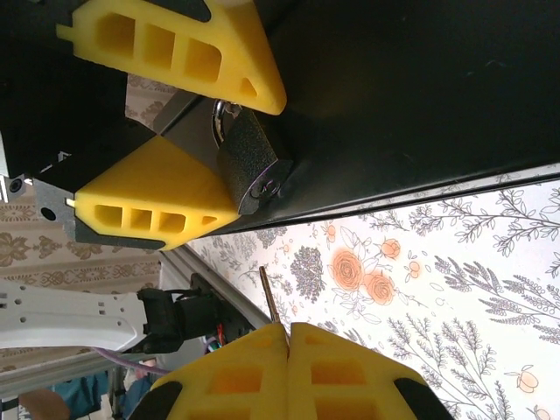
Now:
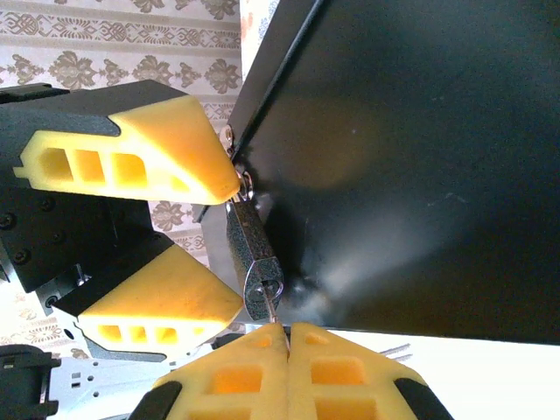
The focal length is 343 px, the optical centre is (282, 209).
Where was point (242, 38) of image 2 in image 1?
hidden
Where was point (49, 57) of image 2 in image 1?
out of view
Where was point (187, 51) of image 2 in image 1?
hidden
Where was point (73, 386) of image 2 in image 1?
out of view
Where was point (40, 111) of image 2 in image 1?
out of view
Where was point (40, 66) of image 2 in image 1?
out of view
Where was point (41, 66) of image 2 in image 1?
out of view
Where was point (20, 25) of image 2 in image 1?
out of view
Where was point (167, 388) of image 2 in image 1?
on the gripper
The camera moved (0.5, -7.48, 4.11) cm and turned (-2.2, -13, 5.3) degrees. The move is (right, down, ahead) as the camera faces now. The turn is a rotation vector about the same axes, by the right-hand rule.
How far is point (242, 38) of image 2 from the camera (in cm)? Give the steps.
Same point in image 1: hidden, so can't triangulate
Depth by eye ≈ 62.6 cm
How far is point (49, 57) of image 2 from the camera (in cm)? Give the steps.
Same point in image 1: out of view, so can't triangulate
Depth by eye ≈ 57.9 cm
